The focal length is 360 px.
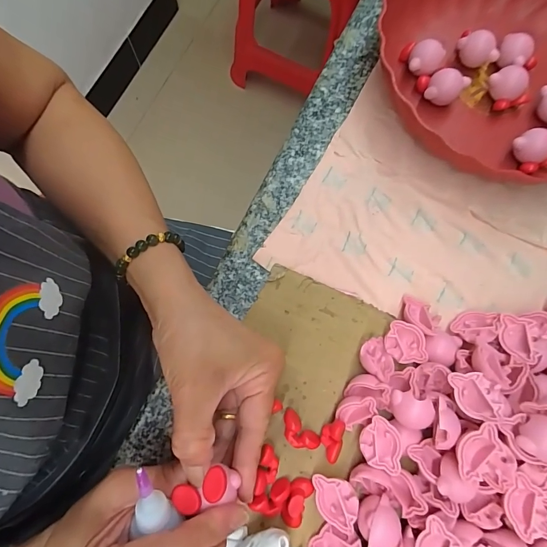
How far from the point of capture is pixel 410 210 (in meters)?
0.312

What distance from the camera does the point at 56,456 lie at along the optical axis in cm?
28.8

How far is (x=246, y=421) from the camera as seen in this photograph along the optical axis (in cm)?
21.9

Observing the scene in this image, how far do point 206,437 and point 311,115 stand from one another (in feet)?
0.927

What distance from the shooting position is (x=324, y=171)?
1.036 ft

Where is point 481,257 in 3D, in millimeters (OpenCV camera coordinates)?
(177, -14, 302)

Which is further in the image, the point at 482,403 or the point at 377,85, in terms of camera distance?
the point at 377,85

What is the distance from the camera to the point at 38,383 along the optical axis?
0.639 ft

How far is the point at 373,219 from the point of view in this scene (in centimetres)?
30.8

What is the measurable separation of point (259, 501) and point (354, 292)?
0.544ft

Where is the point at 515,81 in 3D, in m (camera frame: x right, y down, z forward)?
(0.219, -0.174, 0.321)

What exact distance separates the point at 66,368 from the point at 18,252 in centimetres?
7.3

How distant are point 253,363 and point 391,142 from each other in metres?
0.238

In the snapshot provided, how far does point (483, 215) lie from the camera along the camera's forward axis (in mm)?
312

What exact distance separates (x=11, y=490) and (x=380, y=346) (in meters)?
0.251

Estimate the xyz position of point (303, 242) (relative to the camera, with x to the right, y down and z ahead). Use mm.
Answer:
(25, -26, 299)

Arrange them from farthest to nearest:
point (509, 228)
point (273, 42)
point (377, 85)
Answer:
1. point (273, 42)
2. point (377, 85)
3. point (509, 228)

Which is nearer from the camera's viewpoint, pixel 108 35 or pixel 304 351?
pixel 304 351

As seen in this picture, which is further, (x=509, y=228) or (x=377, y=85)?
(x=377, y=85)

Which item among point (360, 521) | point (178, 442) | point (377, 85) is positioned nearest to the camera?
point (178, 442)

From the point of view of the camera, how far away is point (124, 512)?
19.2cm

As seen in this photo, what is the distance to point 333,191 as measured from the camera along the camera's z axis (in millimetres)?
311

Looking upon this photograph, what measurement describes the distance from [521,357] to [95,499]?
0.950 ft
